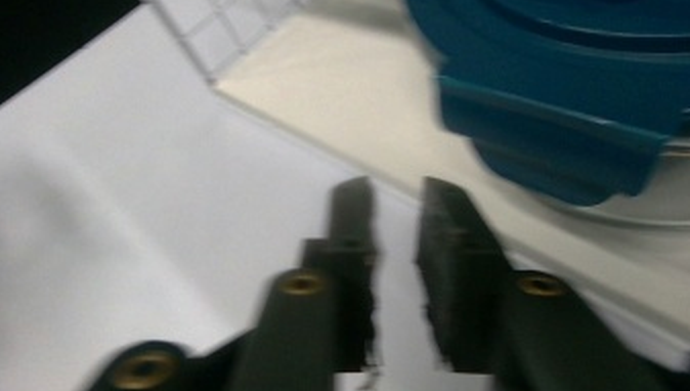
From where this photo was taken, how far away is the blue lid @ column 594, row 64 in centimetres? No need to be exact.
9 cm

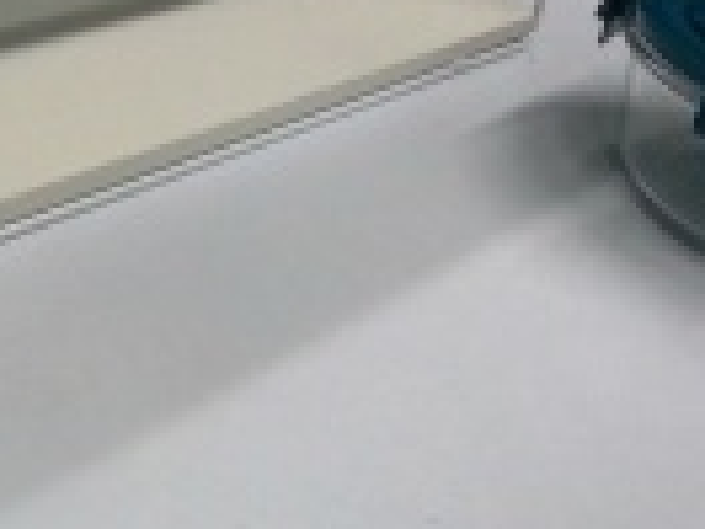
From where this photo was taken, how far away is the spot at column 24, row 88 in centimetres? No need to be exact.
38 cm

